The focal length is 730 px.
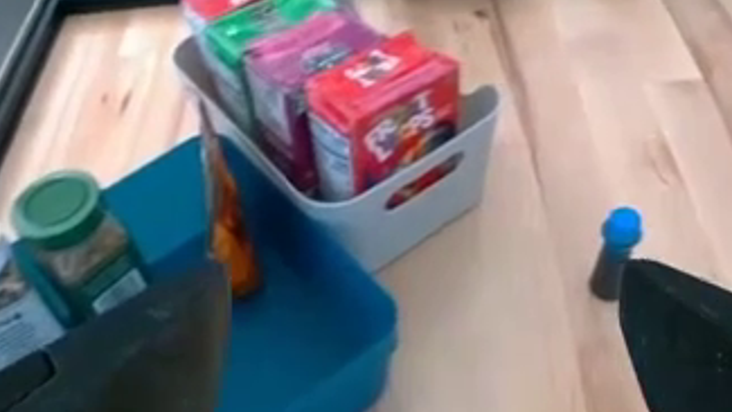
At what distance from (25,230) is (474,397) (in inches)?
9.49

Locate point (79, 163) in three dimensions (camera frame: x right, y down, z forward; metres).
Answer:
(-0.212, -0.032, 0.537)

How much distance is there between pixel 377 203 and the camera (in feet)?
1.297

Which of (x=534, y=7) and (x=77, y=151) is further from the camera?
(x=534, y=7)

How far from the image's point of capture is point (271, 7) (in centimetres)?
43.0

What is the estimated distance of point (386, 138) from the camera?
14.93 inches

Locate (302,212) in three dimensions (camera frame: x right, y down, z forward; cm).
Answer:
(-3.4, 0.3, 39.8)

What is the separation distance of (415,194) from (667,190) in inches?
6.88

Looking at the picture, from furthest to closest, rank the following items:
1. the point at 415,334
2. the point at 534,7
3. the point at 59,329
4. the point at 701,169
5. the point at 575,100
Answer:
1. the point at 534,7
2. the point at 575,100
3. the point at 701,169
4. the point at 415,334
5. the point at 59,329

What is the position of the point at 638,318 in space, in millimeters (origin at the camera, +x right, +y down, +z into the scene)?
(38, 16, 103)

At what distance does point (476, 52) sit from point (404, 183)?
21.9 cm

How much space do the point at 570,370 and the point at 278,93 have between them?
0.215 metres

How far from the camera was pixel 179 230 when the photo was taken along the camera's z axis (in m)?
0.457

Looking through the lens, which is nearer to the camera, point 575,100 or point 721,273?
point 721,273

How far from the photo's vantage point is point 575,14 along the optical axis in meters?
0.598

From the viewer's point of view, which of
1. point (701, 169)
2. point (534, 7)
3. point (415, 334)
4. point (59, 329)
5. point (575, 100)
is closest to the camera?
point (59, 329)

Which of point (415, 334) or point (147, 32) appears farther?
point (147, 32)

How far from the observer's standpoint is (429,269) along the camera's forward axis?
446mm

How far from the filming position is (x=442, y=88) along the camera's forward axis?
384mm

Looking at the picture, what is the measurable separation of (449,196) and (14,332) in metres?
0.248

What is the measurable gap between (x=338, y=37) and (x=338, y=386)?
7.45 inches

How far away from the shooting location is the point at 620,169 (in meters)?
0.484

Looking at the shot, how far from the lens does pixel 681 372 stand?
0.091m
